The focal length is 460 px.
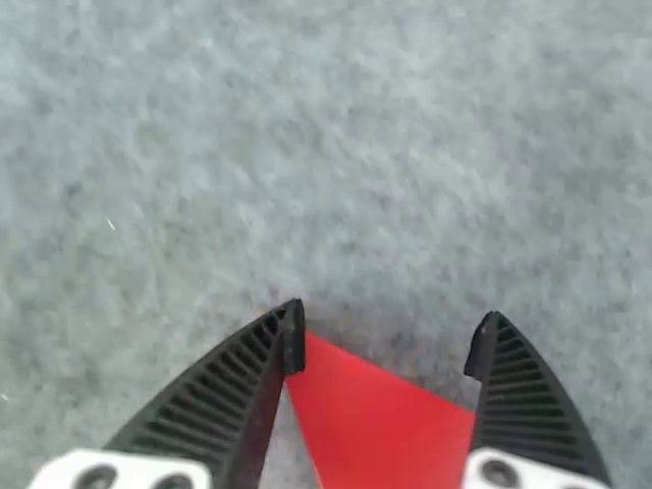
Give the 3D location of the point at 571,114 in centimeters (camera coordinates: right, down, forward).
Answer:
(7.3, -4.1, 14.4)

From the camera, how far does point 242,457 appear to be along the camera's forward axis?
0.082m

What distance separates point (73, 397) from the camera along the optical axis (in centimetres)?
12.5

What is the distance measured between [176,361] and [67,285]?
37 millimetres

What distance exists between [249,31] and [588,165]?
0.112m

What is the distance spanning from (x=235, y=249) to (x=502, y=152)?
86mm

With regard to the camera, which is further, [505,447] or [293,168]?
[293,168]

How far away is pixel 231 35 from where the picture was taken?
0.140m

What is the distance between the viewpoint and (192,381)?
91 millimetres

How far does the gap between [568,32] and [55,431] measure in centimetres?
19.2

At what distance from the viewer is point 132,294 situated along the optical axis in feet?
0.422

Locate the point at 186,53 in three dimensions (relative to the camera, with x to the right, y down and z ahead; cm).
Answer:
(-4.5, -5.7, 13.8)

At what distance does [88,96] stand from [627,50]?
16.8cm

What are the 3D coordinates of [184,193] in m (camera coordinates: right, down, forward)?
(-0.044, -0.015, 0.133)

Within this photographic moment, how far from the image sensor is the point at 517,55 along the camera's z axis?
145 mm

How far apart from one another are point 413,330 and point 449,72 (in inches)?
3.15

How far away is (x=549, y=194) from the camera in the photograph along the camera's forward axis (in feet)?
0.462

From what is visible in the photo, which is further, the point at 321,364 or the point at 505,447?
the point at 321,364

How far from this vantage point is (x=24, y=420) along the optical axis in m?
0.123

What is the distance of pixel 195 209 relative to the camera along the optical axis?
0.434 ft
